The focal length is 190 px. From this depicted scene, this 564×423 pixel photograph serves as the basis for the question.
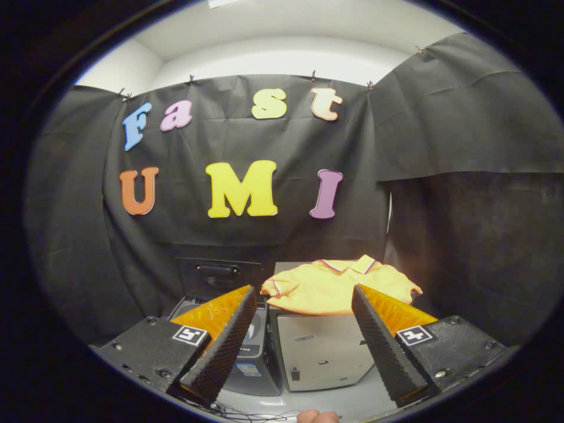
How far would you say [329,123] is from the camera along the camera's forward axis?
958 mm

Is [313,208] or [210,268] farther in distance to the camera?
[313,208]

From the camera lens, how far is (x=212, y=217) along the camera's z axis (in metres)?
0.941

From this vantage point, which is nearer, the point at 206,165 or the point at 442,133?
the point at 442,133

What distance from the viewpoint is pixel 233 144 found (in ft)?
2.977

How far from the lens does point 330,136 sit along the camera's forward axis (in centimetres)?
96.3

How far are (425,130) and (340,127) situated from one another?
1.669ft

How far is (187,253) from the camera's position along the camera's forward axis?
967 millimetres

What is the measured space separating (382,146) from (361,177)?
0.811ft

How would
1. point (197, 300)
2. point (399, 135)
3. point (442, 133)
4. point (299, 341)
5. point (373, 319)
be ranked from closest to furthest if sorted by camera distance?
point (373, 319) < point (299, 341) < point (442, 133) < point (197, 300) < point (399, 135)

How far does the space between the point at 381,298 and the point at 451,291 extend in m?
0.754

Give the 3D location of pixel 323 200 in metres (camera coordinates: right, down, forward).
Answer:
(0.217, -0.066, 0.983)

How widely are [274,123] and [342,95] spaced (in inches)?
20.70

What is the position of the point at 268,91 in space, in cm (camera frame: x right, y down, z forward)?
(-11.2, -80.6, 89.9)

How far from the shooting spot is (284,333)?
0.388 meters

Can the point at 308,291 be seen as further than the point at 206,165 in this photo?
No

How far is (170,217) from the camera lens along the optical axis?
0.935 metres

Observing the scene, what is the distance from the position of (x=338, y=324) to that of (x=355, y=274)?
18.1 cm

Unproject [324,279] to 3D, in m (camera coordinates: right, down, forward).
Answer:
(0.113, 0.220, 0.492)

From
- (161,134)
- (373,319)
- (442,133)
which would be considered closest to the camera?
(373,319)

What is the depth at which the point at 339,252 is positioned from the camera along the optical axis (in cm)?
101.8

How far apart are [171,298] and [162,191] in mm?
826

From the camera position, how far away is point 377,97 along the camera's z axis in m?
0.867
